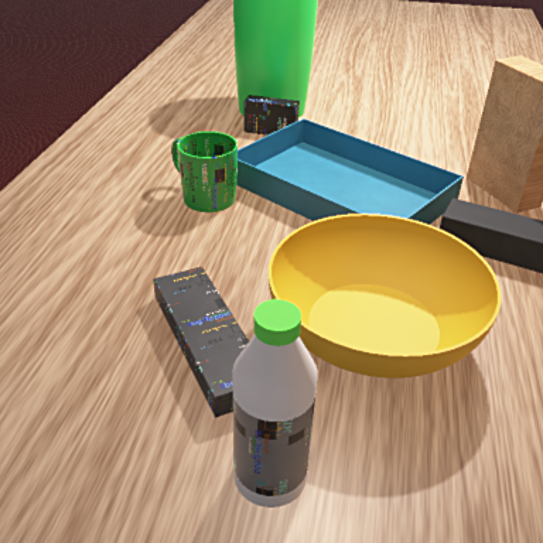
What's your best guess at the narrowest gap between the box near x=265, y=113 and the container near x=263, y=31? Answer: 0.7 inches
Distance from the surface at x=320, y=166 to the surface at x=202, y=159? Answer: 8.7 inches
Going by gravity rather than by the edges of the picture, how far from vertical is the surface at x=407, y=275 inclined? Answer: 48°
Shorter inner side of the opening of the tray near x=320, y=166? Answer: 6.6 inches
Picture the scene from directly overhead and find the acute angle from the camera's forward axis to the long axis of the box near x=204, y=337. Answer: 27°
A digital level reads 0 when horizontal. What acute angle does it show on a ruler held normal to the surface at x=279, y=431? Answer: 0°
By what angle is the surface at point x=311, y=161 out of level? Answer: 0°
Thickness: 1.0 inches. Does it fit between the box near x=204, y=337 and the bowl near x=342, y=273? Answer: yes
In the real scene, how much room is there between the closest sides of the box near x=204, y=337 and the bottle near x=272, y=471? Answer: 1.6 inches
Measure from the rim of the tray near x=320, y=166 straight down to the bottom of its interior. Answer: 1.5 inches
